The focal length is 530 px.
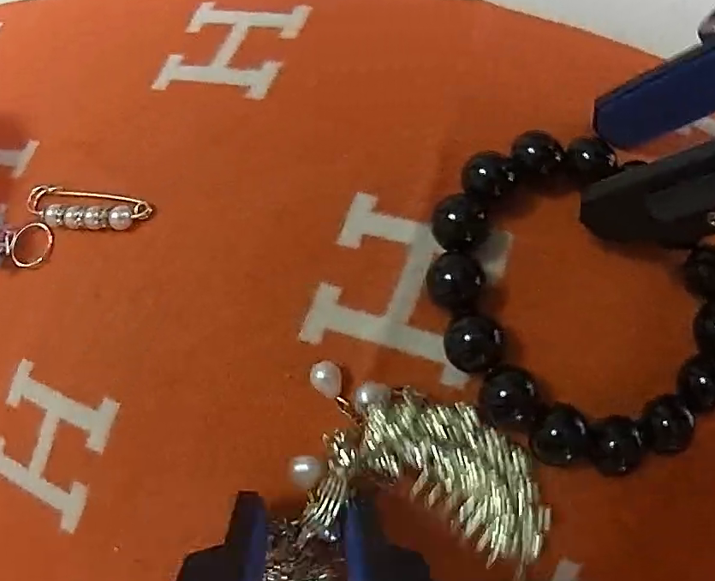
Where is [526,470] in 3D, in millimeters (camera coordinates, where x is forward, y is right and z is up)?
(118, 42, -42)

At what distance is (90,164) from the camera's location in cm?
16.1

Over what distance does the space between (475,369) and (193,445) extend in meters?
0.076

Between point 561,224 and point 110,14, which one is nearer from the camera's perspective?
point 561,224

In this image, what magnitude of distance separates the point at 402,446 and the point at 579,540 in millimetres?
52

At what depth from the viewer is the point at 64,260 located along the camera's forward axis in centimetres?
15.2

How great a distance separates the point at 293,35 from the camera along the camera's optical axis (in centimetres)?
16.4

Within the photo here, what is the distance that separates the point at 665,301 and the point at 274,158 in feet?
0.384

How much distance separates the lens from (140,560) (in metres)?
0.123

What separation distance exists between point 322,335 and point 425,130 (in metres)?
0.066

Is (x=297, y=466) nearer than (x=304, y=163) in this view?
Yes

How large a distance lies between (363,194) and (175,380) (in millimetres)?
72

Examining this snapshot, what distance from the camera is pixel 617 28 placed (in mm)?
152

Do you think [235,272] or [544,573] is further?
[235,272]

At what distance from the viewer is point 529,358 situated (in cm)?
12.7

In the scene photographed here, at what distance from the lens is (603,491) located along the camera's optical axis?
0.378 ft

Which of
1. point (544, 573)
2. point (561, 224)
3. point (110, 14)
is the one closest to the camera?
point (544, 573)

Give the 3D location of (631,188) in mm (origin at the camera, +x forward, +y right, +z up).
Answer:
(113, 66, 26)

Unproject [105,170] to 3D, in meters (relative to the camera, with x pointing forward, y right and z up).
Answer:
(0.159, -0.082, 0.042)

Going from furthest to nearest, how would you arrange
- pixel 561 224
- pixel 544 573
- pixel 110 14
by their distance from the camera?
pixel 110 14 > pixel 561 224 > pixel 544 573

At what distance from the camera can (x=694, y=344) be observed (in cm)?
12.2

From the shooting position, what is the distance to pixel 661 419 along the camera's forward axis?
11.1 centimetres
